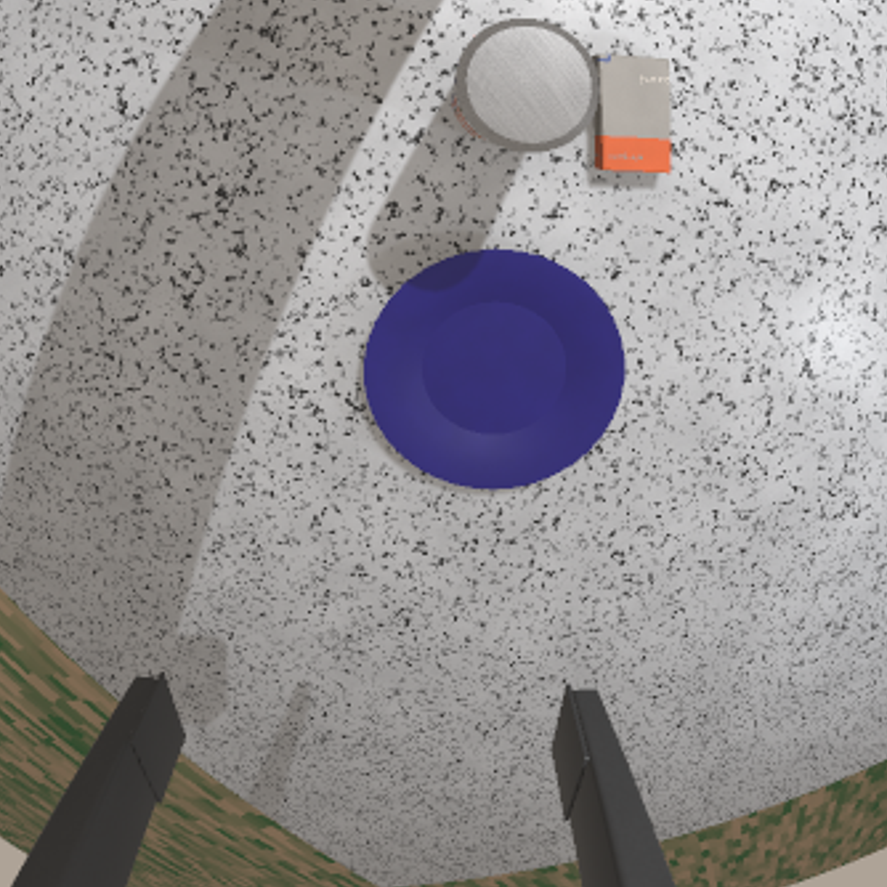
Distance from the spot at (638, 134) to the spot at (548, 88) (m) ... 0.134 m
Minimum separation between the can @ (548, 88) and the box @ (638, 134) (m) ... 0.028 m
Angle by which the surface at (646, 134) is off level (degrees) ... 0 deg
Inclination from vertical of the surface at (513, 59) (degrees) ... 90 deg
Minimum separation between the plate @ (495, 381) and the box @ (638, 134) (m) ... 0.062 m
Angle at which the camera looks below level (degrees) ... 60 deg
